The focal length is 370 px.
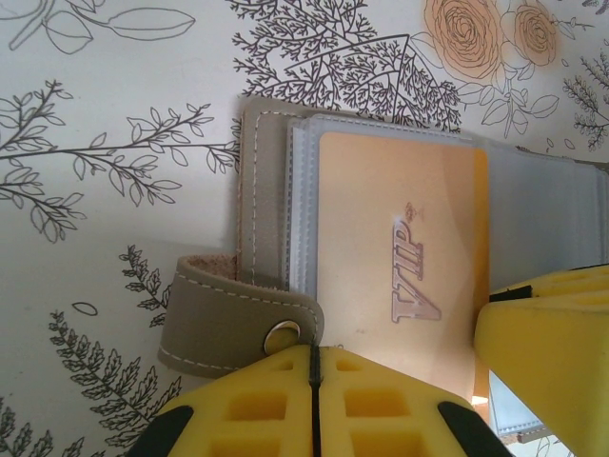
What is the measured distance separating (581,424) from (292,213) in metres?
0.078

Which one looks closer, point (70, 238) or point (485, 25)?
point (70, 238)

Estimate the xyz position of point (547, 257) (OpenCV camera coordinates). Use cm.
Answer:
(8.8, 1.0, 13.5)

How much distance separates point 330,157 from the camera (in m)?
0.099

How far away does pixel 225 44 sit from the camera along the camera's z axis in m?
0.099

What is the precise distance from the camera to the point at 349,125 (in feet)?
0.338

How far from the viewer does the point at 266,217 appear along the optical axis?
0.096 m

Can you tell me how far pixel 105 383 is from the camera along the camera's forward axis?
0.081 metres

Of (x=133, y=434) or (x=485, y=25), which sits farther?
(x=485, y=25)

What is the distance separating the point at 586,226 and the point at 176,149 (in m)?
0.154

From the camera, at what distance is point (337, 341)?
96 mm

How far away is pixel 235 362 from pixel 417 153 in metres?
0.075

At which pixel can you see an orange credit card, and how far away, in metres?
(400,248), 0.105 metres

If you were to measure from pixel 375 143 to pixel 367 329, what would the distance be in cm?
5.1

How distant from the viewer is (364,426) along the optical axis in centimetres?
5.8

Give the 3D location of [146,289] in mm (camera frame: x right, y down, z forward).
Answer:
(-38, 14, 86)

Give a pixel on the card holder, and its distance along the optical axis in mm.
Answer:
(262, 190), 98 mm

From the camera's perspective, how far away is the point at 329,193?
0.099 meters
